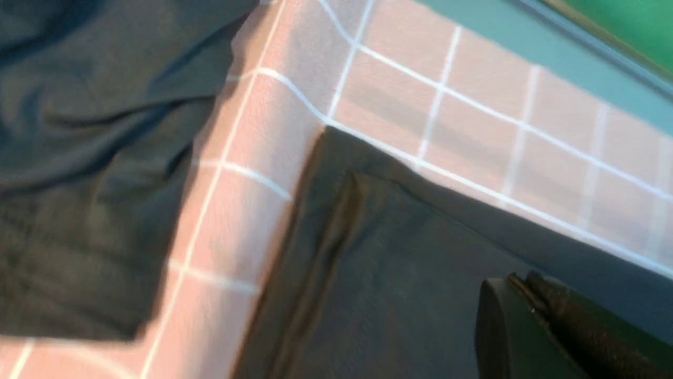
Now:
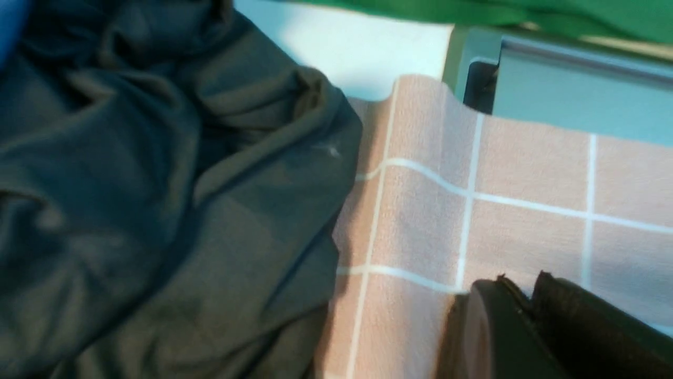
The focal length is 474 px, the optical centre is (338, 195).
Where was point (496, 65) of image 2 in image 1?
out of view
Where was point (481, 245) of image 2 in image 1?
[354, 89]
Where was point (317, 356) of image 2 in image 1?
[198, 140]
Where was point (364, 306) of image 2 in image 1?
[248, 103]
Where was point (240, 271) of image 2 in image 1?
[136, 46]
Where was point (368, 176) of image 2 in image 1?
out of view
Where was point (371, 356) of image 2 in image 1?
[247, 142]
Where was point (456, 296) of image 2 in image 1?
[326, 125]
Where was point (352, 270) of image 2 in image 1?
[242, 77]
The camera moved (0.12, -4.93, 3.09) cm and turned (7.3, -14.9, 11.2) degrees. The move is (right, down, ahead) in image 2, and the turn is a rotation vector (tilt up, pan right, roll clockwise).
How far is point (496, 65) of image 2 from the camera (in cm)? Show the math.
Same point in image 1: out of view, so can't triangulate
Depth ≈ 21.4 cm
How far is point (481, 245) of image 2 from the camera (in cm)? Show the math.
Same point in image 1: (354, 89)
Lens distortion: small
Corrected for the turn = (354, 89) rotated by (-7.3, 14.9, -11.2) degrees = (463, 135)
Disparity in y = 135 − 245 = -110 px
Pixels from centre = 135 − 195 = -60 px
Depth = (focal length × move down − pixels from centre × move ahead) / disparity = (474 × (-4.93) − (-60) × 3.09) / (-110) = (-2336.82 − (-185.4)) / (-110) = -2151.42 / (-110) = 19.6 cm
